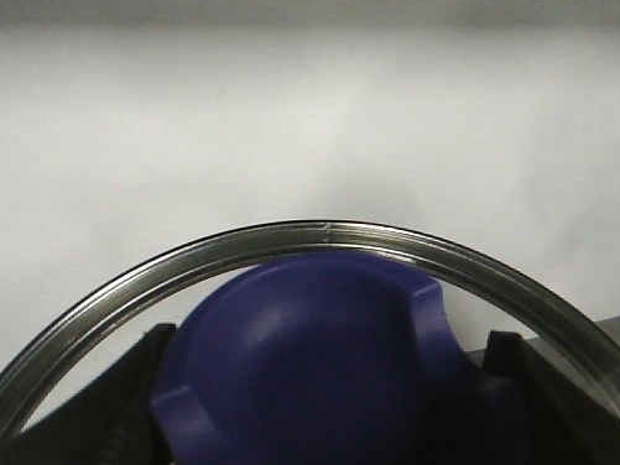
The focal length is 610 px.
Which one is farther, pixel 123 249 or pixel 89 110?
pixel 123 249

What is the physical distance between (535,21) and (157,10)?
7.51 inches

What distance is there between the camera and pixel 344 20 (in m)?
0.274

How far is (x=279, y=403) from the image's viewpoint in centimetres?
10.0

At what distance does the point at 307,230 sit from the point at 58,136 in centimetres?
14.7

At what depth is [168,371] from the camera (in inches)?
3.76

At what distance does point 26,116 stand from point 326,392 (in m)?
0.206

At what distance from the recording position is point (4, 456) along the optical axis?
0.072m

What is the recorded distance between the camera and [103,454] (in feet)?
0.259

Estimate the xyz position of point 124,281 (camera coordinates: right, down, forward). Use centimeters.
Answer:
(-4.5, 1.2, 15.3)

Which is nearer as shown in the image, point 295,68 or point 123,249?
point 295,68

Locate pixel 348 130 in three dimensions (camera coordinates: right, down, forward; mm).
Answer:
(20, -53, 311)

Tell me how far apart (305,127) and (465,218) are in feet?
0.448

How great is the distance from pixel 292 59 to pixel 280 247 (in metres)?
0.139

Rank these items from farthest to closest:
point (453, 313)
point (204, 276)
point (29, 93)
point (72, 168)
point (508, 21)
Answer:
point (453, 313) → point (508, 21) → point (72, 168) → point (29, 93) → point (204, 276)

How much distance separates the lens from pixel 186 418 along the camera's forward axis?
0.296 feet

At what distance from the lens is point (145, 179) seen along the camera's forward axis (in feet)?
0.951

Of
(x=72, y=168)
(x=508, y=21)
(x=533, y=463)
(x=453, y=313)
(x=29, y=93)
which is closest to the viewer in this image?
(x=533, y=463)

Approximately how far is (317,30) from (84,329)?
0.580 ft

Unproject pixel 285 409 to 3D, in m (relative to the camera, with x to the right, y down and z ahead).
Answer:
(-0.004, 0.028, 0.100)

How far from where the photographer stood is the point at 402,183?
1.137 feet

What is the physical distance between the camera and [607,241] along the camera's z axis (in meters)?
0.449

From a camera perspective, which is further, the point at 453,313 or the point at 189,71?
the point at 453,313
